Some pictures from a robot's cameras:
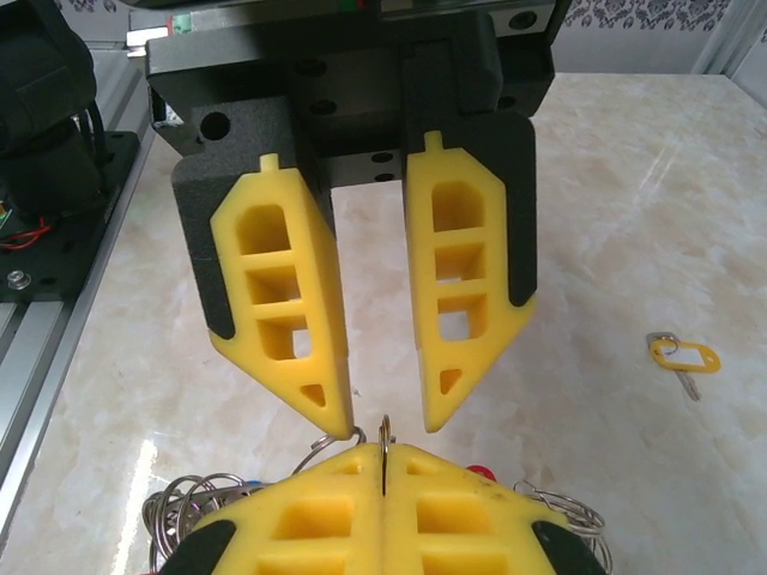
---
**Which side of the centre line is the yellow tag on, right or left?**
Right

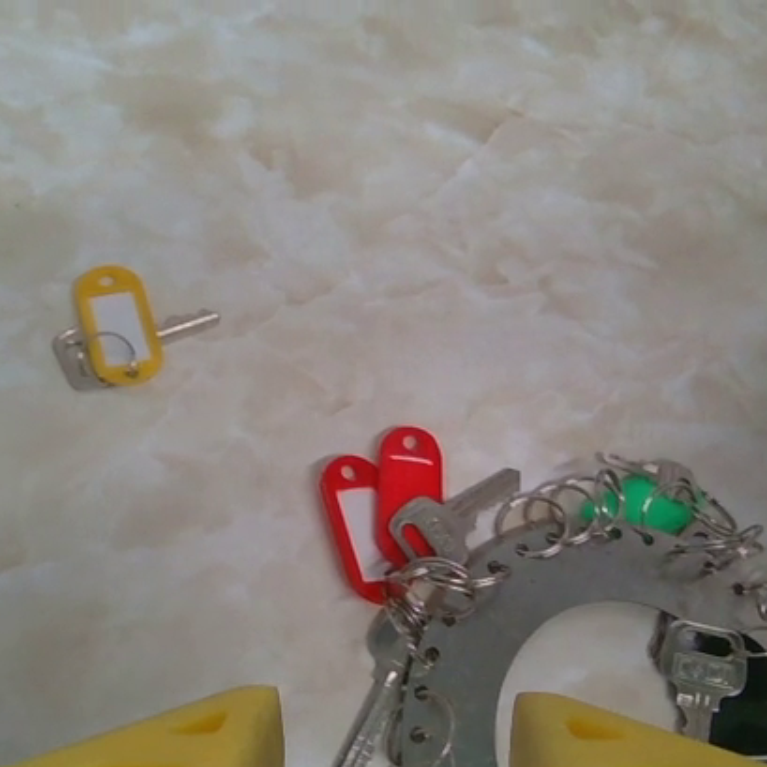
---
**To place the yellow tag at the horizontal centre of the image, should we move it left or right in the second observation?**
Right

